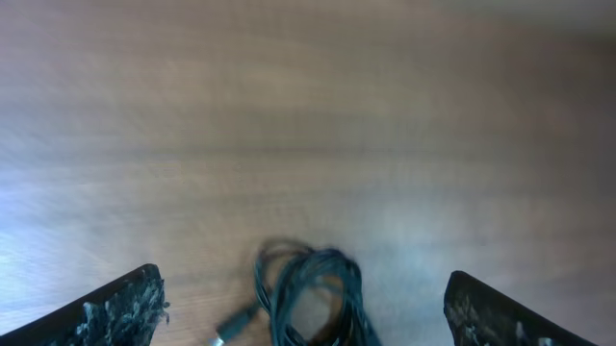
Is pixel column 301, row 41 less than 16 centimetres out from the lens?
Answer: no
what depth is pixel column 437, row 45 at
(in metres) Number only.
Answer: 0.413
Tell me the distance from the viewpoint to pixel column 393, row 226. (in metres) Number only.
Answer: 0.311
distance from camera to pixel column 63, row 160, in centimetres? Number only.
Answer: 22.6
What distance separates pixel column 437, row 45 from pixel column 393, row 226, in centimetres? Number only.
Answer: 26.0
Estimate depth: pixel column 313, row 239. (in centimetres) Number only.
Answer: 27.8
